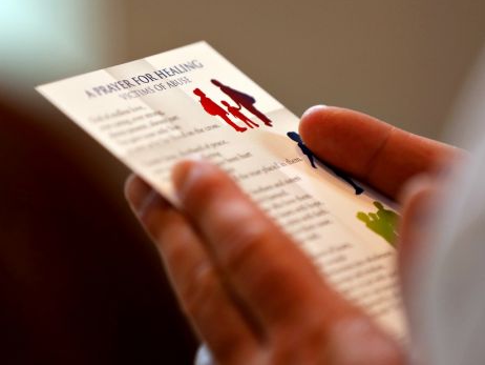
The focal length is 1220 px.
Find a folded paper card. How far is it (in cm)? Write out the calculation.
Pixel: (245, 149)
Opposite edges: (97, 71), (393, 263)
Size in the image = sqrt((393 - 97)**2 + (263 - 71)**2) = 353 px
True size ~ 14.0 cm
Distance from the camera = focal length * true size / size in the image = 1220 * 14.0 / 353 = 48.4 cm
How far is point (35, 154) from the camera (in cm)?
69.5
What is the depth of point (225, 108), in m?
0.509
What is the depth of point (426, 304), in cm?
35.5
